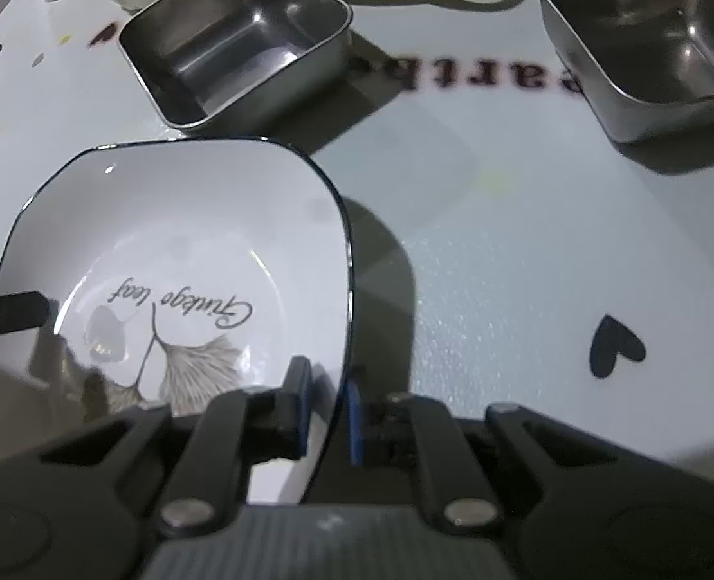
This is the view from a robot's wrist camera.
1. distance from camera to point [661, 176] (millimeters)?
194 millimeters
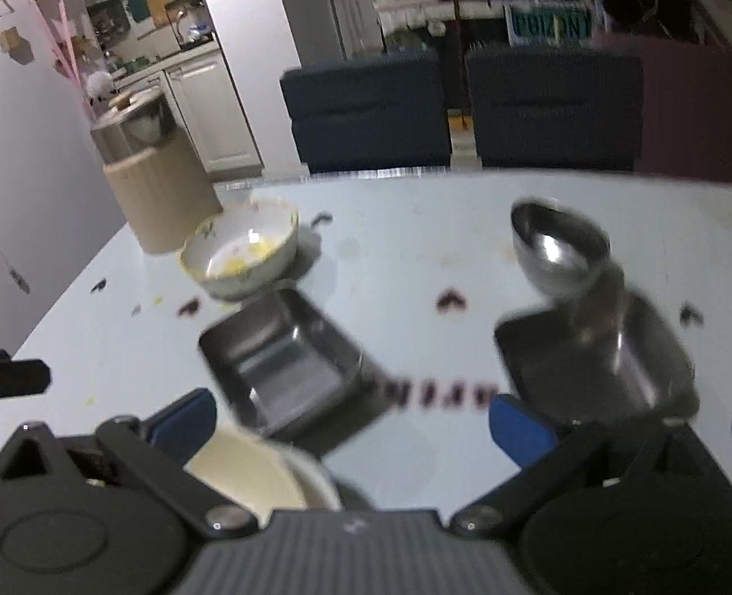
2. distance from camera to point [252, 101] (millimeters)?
2140 millimeters
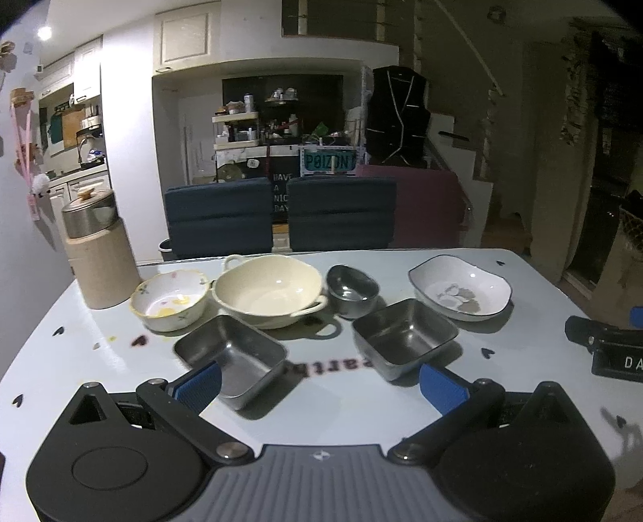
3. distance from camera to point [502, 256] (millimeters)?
691 millimeters
